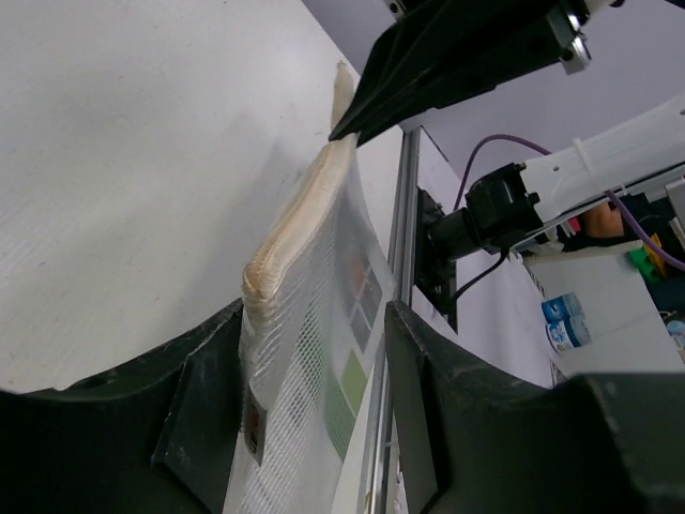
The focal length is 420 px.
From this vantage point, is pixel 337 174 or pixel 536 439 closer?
pixel 536 439

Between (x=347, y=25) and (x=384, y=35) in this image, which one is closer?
(x=384, y=35)

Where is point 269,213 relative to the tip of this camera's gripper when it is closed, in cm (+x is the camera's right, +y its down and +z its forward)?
(-4.9, -5.6, 19.9)

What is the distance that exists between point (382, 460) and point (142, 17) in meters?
0.40

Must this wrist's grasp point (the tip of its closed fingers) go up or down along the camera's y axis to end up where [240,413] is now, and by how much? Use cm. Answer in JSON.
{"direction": "down", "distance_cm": 2.6}

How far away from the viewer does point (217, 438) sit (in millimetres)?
95

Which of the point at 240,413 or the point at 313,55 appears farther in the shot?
the point at 313,55

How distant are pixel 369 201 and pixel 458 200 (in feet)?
0.99

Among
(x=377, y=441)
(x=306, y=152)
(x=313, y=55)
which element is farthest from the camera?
(x=313, y=55)

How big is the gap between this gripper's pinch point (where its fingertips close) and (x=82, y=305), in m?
0.13

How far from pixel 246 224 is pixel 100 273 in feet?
0.40

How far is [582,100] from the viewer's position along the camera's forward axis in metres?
0.69

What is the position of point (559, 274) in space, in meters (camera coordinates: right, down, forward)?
(0.573, 0.035, 1.065)

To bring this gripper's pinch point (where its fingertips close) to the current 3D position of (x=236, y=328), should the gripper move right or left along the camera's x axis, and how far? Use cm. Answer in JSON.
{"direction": "left", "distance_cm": 2.2}

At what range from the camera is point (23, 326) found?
0.608ft

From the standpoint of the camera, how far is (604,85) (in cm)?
66.6

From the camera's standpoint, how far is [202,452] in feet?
0.28

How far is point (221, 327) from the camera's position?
111 millimetres

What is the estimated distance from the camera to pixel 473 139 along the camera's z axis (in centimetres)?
78.2

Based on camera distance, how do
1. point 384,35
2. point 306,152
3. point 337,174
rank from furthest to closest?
1. point 306,152
2. point 384,35
3. point 337,174

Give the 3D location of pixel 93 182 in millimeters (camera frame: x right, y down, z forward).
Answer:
(-138, -45, 238)

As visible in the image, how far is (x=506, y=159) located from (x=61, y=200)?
2.504 ft

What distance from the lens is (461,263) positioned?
664mm

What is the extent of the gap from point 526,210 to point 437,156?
1.119ft

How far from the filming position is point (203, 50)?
370mm

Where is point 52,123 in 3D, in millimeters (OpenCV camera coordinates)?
(-159, -77, 234)

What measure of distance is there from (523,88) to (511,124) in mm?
67
